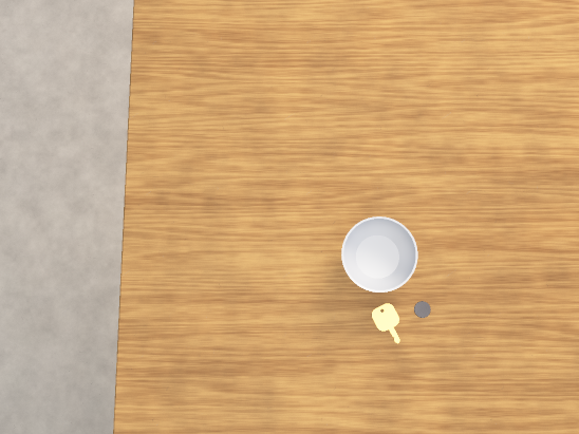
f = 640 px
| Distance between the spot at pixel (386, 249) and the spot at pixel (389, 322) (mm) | 84mm |
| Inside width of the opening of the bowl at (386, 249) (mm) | 82mm |
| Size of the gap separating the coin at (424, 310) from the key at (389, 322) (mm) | 20mm |
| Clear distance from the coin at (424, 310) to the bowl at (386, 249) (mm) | 36mm |
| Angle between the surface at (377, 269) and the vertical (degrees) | 90 deg |
